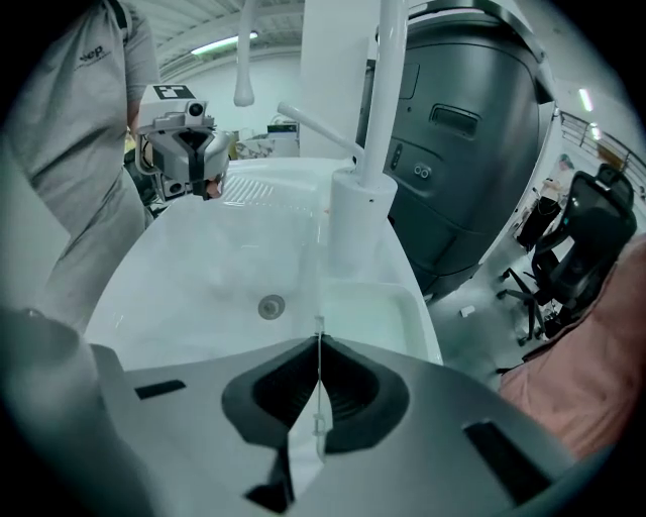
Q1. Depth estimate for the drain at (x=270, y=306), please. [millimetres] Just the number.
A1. 185

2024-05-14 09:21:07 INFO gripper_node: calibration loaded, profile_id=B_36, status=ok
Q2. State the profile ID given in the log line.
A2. B_36

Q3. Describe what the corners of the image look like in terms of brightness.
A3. The corners are dark, with black vignetting around the wide-angle view.

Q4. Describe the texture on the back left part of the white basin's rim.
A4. raised parallel ridges

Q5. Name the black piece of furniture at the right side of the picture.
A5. an office chair

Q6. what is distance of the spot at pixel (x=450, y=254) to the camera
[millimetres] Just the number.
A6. 378

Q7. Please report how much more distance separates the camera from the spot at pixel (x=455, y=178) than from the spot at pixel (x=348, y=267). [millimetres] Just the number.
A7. 98

